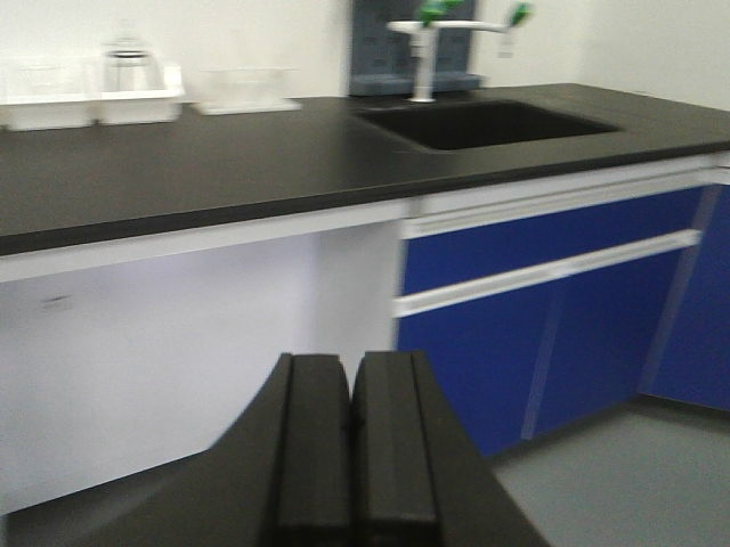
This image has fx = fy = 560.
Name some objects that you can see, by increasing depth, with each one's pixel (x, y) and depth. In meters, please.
1. white dish rack: [35, 92], 1.079 m
2. white plastic bin: [39, 94], 1.081 m
3. blue cabinet: [483, 353], 1.082 m
4. white plastic bin: [163, 104], 1.101 m
5. blue cabinet: [610, 317], 1.252 m
6. white faucet: [423, 37], 1.301 m
7. blue cabinet: [695, 364], 1.399 m
8. black sink: [492, 123], 1.442 m

